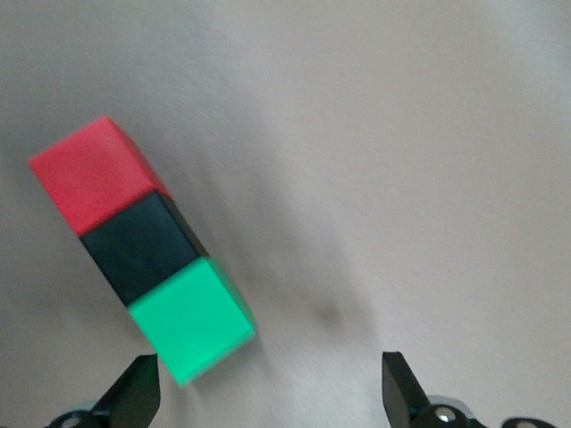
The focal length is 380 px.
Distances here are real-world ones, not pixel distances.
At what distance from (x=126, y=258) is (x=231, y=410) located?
9.0 centimetres

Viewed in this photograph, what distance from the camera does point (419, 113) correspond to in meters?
0.20

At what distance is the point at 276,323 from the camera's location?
7.23 inches

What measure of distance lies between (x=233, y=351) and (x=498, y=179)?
0.17 m

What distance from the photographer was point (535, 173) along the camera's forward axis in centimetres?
20.5

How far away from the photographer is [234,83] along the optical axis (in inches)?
7.73

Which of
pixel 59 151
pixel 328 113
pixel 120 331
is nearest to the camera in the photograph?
pixel 59 151

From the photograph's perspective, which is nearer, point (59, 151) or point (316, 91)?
point (59, 151)

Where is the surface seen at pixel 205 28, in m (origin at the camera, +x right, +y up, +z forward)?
(-0.041, 0.096, 0.199)

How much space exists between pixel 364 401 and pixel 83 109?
19.9 cm

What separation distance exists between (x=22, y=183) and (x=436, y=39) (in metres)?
0.23

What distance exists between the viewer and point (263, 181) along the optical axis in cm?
19.2

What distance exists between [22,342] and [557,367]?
265 millimetres

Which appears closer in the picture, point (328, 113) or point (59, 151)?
point (59, 151)

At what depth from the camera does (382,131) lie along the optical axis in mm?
200

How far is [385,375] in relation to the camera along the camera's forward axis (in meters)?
0.14

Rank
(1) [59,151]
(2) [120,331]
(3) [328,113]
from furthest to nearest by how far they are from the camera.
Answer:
(3) [328,113] > (2) [120,331] > (1) [59,151]

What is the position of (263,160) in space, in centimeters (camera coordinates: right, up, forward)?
(-1.1, 2.7, 19.3)

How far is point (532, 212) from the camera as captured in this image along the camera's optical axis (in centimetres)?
20.2

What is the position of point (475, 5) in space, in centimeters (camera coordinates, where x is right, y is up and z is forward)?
(10.8, 11.9, 21.4)

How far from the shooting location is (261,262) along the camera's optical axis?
0.613 feet

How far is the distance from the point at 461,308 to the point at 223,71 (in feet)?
0.57

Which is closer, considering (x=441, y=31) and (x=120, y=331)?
(x=120, y=331)
